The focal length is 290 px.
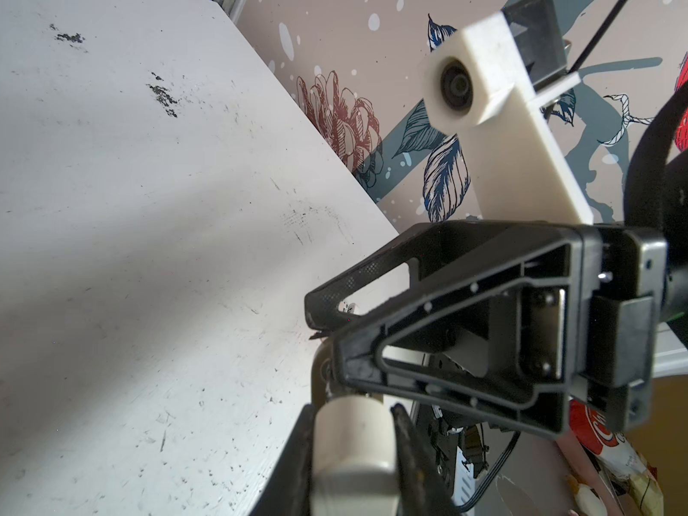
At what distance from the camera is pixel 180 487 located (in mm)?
203

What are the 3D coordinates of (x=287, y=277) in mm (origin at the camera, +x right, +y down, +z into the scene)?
(-68, 21, 353)

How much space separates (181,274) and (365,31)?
516 mm

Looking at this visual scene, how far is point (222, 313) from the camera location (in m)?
0.280

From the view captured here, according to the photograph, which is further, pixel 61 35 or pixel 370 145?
pixel 370 145

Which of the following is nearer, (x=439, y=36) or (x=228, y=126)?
(x=228, y=126)

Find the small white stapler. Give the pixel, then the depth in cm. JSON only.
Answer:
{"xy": [351, 450], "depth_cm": 6.6}

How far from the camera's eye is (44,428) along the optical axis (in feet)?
0.580

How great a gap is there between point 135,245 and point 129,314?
0.196 ft

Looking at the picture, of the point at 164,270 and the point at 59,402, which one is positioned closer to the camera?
the point at 59,402

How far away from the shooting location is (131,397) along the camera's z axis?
0.208m

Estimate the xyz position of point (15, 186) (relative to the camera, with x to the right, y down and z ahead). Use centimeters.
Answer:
(-24.5, -5.0, 22.2)

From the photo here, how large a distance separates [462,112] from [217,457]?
26.6 centimetres

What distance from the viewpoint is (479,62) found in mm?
100

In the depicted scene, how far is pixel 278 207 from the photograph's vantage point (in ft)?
1.327

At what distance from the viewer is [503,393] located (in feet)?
0.324

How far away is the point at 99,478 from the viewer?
182 mm

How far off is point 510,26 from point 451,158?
493mm
